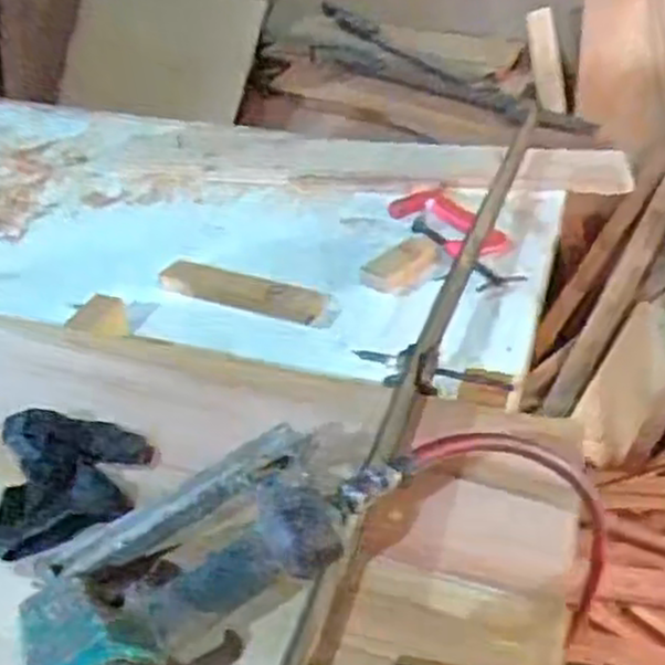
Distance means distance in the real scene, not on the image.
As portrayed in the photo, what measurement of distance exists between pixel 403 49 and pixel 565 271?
67.6cm

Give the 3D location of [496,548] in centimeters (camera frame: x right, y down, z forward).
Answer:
(11.8, 15.5, 61.3)

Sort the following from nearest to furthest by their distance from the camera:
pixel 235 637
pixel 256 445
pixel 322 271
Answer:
pixel 235 637
pixel 256 445
pixel 322 271

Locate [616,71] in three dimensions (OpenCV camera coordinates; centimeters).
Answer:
(66.6, -61.1, 201.4)

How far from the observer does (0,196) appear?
119.9 centimetres

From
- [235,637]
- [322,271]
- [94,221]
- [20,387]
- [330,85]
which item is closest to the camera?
[235,637]

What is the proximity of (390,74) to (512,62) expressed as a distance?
304 mm

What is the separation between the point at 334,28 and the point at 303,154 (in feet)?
3.62

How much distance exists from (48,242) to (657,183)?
4.673 ft

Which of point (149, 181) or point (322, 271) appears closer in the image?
point (322, 271)

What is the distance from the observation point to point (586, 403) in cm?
202.8

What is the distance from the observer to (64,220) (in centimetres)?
115.1

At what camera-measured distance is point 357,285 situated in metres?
0.99

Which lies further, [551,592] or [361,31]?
[361,31]

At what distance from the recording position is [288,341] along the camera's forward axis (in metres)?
0.92

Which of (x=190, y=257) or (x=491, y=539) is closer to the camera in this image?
(x=491, y=539)

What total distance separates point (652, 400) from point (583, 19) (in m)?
0.89

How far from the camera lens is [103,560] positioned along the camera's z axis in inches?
22.07

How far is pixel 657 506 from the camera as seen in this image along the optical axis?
1634 millimetres

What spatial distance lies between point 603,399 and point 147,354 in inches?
58.37

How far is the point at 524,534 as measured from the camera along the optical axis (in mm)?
626

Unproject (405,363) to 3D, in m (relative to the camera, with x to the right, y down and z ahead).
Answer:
(0.064, 0.027, 0.745)

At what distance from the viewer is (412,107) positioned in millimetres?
1963
